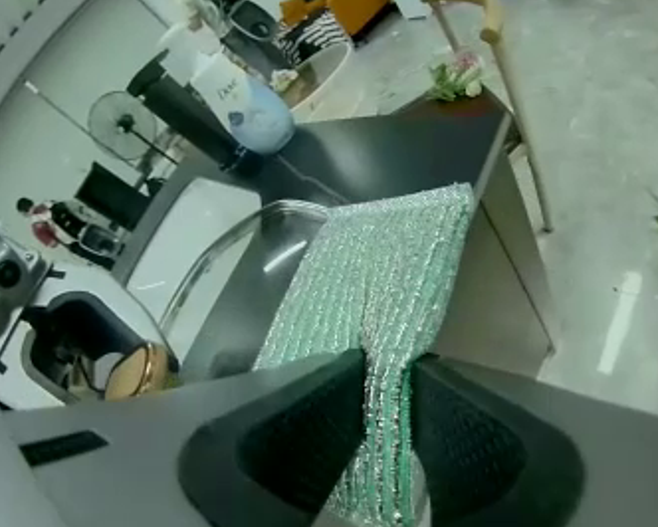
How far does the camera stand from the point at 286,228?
24.7 centimetres

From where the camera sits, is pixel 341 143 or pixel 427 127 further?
pixel 341 143

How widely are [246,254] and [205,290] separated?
6.6 centimetres

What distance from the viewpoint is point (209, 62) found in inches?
10.06

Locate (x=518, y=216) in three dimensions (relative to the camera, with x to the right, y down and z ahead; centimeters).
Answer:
(15.8, -3.5, 21.6)

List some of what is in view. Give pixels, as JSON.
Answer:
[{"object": "sponge", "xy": [371, 274]}]

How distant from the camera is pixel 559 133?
81.2cm

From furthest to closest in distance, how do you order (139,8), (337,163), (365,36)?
(139,8)
(365,36)
(337,163)

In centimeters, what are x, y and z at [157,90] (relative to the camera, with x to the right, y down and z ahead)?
(-23.9, -21.6, 34.1)

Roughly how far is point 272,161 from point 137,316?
0.22 m

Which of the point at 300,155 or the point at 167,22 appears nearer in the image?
the point at 300,155

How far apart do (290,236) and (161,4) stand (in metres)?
4.53

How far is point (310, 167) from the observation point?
0.904 ft

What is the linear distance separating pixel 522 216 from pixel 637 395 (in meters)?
0.71

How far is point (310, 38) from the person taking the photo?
2.48 m

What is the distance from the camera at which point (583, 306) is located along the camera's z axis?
62.9 centimetres

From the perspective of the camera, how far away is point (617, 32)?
70.7cm

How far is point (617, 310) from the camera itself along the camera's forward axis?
0.56 metres
